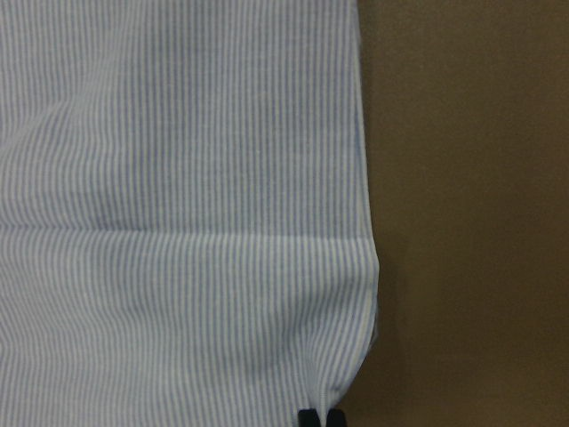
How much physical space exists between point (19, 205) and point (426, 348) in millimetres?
166

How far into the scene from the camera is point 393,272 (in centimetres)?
15.6

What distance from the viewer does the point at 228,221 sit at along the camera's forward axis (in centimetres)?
15.9

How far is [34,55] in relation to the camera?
0.16m

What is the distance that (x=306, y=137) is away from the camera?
0.508ft

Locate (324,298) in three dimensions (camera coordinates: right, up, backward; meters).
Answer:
(0.015, -0.032, -0.152)

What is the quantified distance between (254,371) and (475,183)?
0.358ft

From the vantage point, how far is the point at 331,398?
147mm

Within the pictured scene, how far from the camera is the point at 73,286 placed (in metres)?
0.16

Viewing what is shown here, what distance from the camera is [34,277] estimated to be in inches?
6.34

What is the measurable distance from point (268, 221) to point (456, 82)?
86mm

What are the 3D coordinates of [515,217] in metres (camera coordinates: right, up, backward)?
(0.085, -0.002, -0.151)

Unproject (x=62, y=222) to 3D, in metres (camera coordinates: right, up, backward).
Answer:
(-0.087, -0.004, -0.160)

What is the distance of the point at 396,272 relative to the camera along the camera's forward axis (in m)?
0.16

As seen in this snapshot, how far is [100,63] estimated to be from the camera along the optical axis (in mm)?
161

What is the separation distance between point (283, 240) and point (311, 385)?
0.182 feet

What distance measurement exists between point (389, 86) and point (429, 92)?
0.01m

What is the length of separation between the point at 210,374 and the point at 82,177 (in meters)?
0.09
